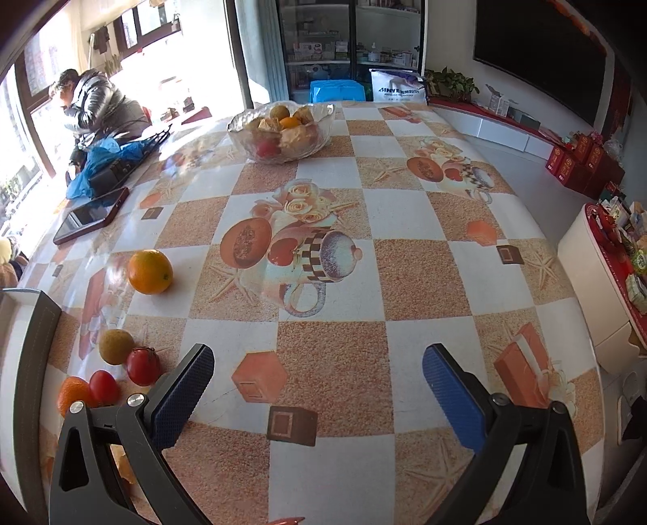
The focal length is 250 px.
Input: How far away from the viewer does the point at [414, 104] sit?
Output: 381mm.
Input: What's the range from the camera to the point at [465, 275]?
Output: 156mm.
Input: Please report the distance between the lens and the point at [155, 200].
Output: 233mm.
Input: camera distance: the point at [386, 72] less than the point at [474, 347]?
Output: No.
Input: Looking at this photo, what's the depth of the point at [136, 115]?
Output: 866mm.
Input: Compute the depth of the point at [341, 133] in camera coordinates.
Output: 297mm.
